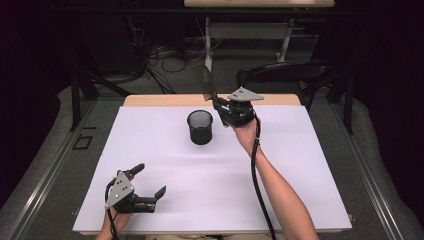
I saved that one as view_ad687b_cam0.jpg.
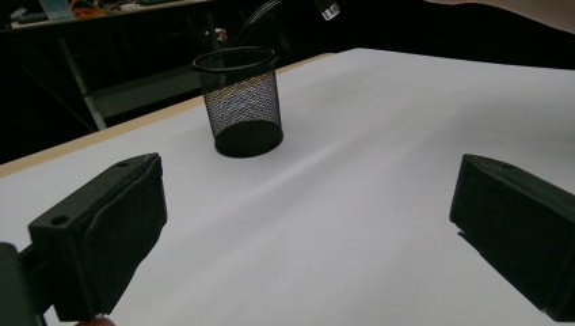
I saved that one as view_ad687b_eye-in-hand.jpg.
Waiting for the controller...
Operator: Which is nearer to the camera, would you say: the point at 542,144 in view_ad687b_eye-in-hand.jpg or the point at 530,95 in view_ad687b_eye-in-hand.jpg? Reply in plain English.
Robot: The point at 542,144 in view_ad687b_eye-in-hand.jpg, it seems.
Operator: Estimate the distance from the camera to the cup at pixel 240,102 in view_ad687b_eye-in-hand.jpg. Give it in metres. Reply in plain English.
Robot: 0.295m from the camera.
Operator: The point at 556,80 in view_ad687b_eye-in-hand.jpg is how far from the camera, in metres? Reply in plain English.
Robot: Its depth is about 0.444m.
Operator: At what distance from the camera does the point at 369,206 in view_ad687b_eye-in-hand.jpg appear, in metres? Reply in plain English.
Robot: Roughly 0.245m from the viewpoint.
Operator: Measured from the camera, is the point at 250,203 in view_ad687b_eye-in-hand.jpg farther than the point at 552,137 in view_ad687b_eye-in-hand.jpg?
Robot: No
